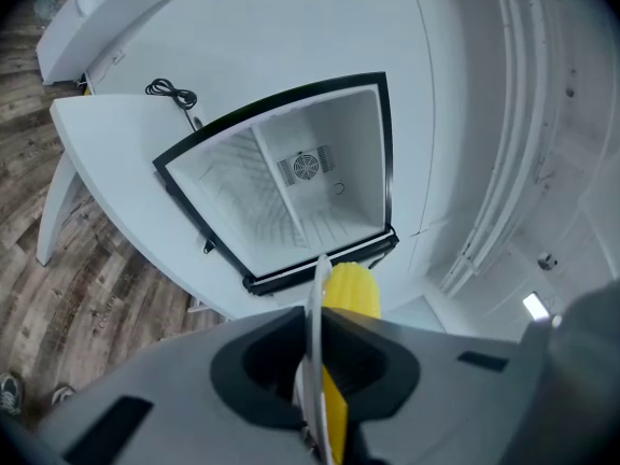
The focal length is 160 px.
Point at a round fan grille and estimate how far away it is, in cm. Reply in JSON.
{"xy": [306, 166], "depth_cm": 50.1}
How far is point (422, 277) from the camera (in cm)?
271.1
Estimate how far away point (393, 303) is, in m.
2.641
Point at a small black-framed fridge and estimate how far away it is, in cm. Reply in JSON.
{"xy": [263, 200], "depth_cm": 54.5}
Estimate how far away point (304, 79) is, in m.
0.486
